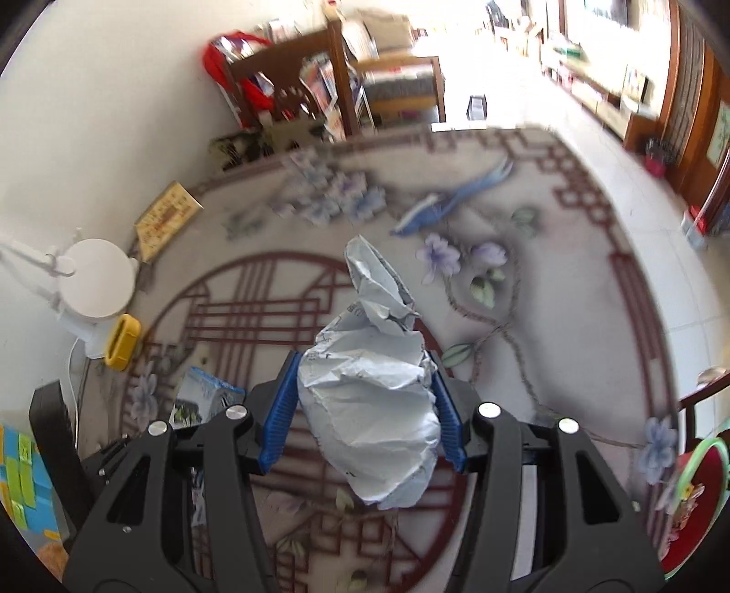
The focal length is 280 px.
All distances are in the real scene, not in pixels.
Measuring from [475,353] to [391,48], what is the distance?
323.8 centimetres

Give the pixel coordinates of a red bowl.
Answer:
[698,493]

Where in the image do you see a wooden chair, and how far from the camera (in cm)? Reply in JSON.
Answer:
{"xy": [292, 87], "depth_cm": 67.4}

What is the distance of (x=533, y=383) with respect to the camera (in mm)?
186

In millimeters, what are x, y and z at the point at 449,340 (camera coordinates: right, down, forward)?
(73, 45, 225)

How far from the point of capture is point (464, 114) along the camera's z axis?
1.811m

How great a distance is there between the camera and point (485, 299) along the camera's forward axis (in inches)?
9.28

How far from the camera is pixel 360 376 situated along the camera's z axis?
0.317 feet

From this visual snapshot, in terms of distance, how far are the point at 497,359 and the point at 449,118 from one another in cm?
215.7

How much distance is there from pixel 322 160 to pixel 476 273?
0.306 meters

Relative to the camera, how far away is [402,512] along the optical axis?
159mm

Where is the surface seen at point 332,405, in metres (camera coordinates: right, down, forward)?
(-0.011, 0.043, 0.095)

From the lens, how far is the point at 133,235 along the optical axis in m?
0.500

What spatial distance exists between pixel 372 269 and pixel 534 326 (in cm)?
17.5

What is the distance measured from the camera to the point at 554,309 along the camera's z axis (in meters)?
0.211

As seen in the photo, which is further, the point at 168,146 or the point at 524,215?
the point at 168,146

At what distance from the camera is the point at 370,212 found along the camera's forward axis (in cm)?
32.7

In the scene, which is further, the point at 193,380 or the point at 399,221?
the point at 399,221
